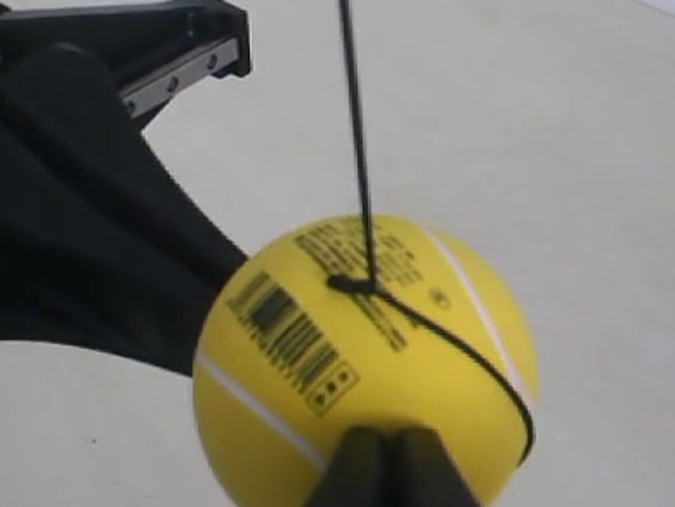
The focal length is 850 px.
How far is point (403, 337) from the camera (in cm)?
12.0
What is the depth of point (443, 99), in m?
0.61
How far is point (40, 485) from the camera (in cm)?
37.8
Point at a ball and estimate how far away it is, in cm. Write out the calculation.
Pixel: (302, 363)
Edges: (193, 391), (532, 344)
Size in pixels = √((532 − 193)² + (391 − 344)²) = 342 px
Actual size ≈ 5.1 cm
Distance from the camera = focal length × actual size / size in pixels = 850 × 5.1 / 342 = 12.7 cm
